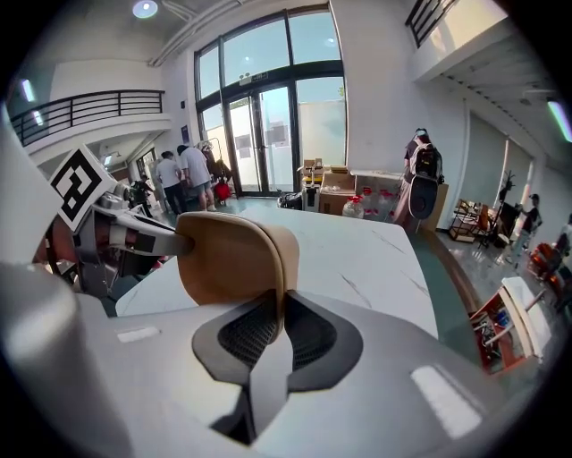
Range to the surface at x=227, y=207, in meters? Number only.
2.8

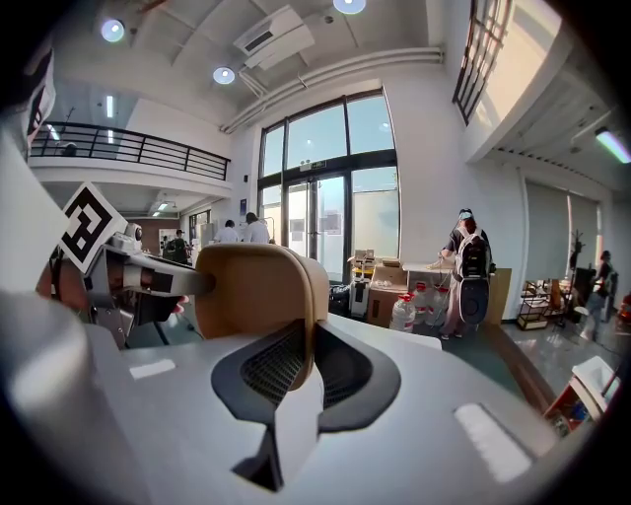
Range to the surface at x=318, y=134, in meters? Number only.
2.9

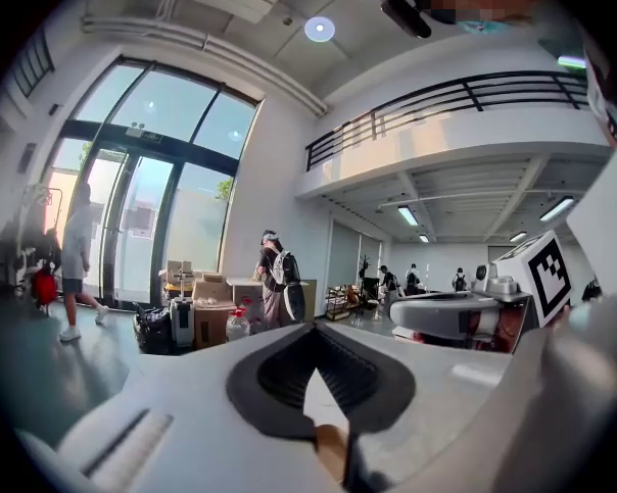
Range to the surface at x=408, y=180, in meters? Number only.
1.8

